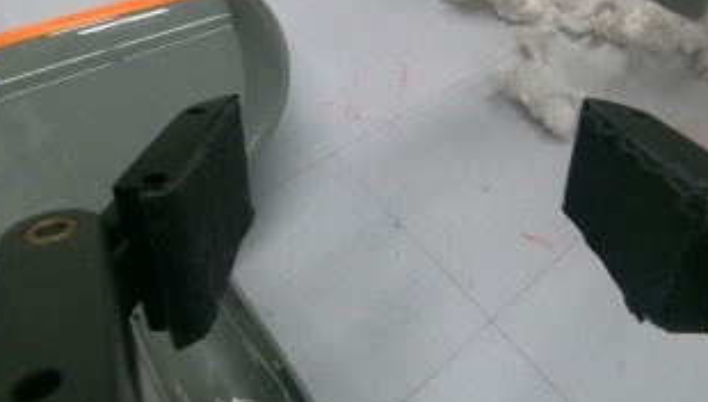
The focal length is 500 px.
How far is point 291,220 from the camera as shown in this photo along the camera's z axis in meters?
0.193

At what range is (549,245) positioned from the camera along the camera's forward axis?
19.8 centimetres

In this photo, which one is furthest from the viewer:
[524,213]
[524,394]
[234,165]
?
[524,213]

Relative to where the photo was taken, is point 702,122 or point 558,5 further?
point 558,5

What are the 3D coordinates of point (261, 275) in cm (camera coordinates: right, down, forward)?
(-3.3, 2.6, 18.0)

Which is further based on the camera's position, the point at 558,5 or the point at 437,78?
the point at 558,5

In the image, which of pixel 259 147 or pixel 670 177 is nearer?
pixel 670 177

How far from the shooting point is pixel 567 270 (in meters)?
0.192

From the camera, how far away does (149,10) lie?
24.0 cm

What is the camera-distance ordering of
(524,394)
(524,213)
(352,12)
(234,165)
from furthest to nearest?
(352,12) → (524,213) → (524,394) → (234,165)

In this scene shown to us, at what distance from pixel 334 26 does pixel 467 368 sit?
18.1 cm

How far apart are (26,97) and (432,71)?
18.1 centimetres

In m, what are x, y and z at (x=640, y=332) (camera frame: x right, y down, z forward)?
(0.107, 0.049, 0.180)

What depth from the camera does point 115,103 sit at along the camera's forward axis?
0.213m

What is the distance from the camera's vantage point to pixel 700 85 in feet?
0.851

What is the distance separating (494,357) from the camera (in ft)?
0.561

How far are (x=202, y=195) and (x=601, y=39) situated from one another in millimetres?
269

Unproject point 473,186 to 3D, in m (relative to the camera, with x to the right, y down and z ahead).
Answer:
(0.052, -0.006, 0.210)

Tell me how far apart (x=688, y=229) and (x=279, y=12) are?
0.232 meters

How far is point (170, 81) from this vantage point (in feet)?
0.730

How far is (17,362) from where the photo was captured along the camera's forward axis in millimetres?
57

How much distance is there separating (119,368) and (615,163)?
0.086 metres

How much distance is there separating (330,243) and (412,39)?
129 millimetres
